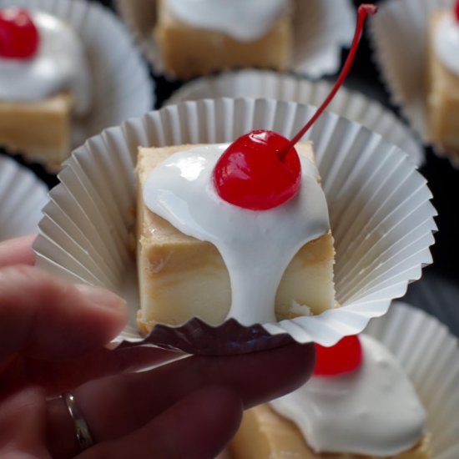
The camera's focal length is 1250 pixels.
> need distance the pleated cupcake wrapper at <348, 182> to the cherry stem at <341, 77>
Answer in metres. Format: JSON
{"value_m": 0.041}
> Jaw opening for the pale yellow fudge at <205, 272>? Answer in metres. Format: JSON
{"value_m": 0.041}
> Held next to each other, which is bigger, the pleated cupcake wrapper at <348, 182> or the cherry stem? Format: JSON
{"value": "pleated cupcake wrapper"}
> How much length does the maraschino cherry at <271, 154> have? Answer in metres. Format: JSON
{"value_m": 0.048}
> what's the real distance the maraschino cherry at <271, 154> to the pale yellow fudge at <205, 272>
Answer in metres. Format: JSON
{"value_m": 0.029}
